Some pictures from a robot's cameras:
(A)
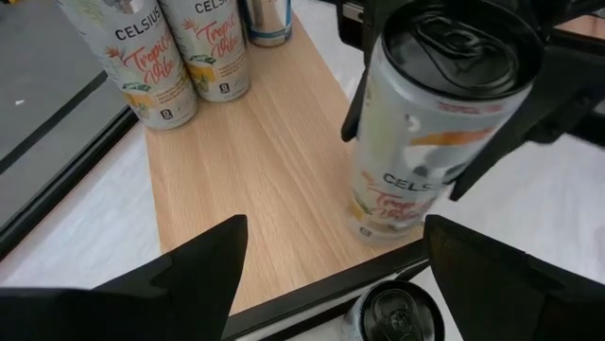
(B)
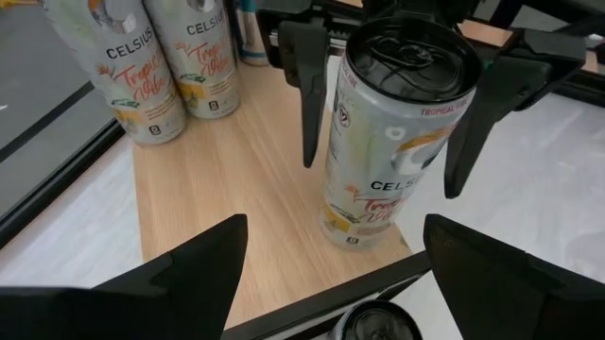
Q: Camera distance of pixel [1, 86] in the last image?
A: 1678 millimeters
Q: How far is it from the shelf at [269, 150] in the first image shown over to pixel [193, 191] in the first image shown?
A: 74 millimeters
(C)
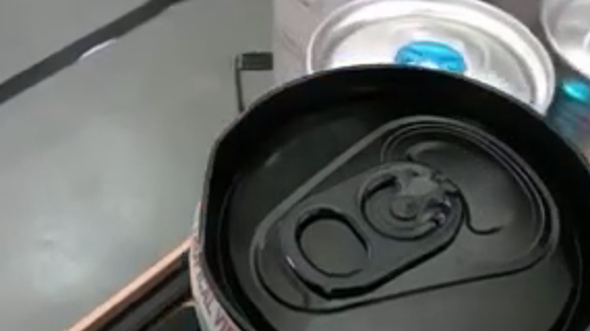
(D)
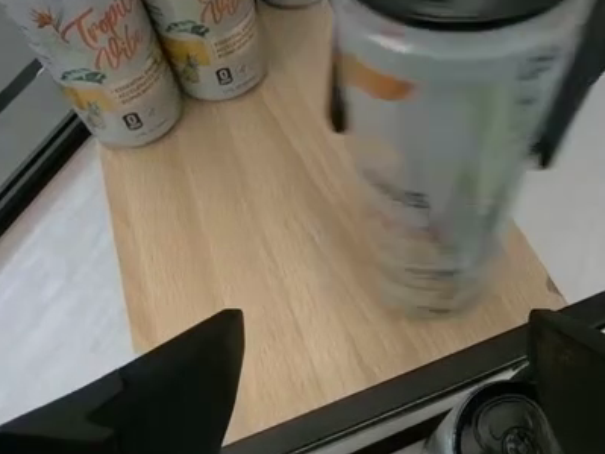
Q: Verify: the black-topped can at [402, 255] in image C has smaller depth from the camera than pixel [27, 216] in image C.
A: yes
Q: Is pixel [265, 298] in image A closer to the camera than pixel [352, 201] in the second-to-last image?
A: no
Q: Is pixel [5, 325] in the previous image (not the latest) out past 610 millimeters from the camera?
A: yes
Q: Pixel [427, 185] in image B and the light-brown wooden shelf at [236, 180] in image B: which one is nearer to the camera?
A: the light-brown wooden shelf at [236, 180] in image B
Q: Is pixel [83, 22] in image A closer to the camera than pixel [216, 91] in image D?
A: yes
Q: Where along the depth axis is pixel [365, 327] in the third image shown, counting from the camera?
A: 81 millimeters
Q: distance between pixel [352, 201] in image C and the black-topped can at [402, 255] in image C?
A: 10 millimeters
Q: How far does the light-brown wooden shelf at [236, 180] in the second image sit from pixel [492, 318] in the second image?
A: 226 millimeters
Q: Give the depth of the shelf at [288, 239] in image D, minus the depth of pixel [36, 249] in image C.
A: -1190 millimeters
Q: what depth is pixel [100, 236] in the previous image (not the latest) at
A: 1466 millimeters
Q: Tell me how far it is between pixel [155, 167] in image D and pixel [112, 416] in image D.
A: 239 millimeters
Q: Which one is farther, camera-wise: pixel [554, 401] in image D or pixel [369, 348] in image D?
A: pixel [369, 348] in image D
